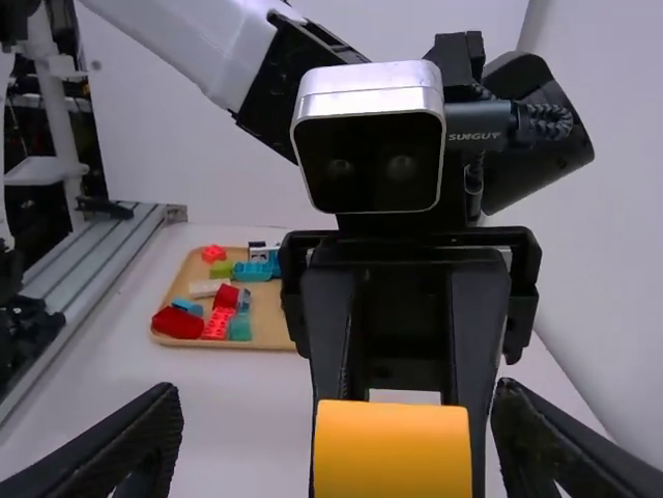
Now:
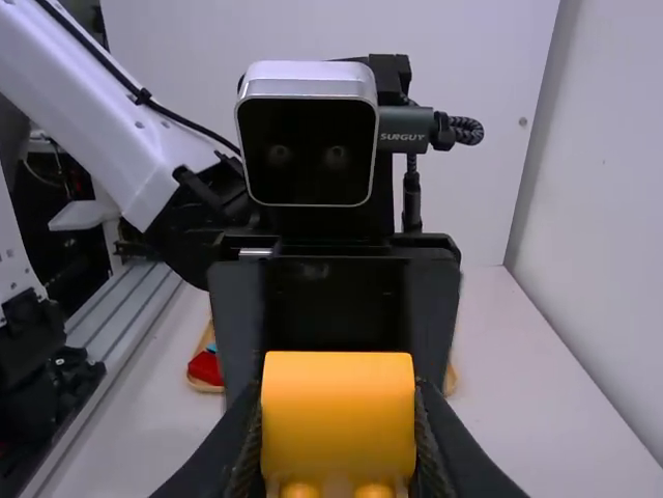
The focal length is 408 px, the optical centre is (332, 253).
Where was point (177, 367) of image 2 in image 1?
[142, 321]
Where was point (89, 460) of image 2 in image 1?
[48, 405]
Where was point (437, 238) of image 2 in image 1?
moved
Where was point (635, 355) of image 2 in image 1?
[582, 317]
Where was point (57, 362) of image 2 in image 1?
[14, 311]
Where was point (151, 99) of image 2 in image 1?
moved
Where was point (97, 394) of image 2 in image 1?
[57, 343]
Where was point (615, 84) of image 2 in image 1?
[582, 59]
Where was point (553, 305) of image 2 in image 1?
hidden
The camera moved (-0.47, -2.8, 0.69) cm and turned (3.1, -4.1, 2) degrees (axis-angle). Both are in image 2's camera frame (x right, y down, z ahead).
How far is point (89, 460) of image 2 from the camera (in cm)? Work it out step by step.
Same point in image 1: (48, 405)
Lens distortion: small
With the camera's turn undone = (48, 405) rotated by (-3.1, 4.1, -2) degrees = (89, 432)
Shift in y = 432 - 460 = -28 px
Pixels from centre = 432 - 253 = 179 px
Depth = (focal length * move down - pixels from centre * move ahead) / shift = (408 * (-2.8) - 179 * 0.69) / (-28) = (-1142.4 - 123.51) / (-28) = -1265.91 / (-28) = 45.2 cm
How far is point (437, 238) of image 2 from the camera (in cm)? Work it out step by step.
Same point in image 1: it moved, so can't triangulate
Estimated depth: about 16.5 cm
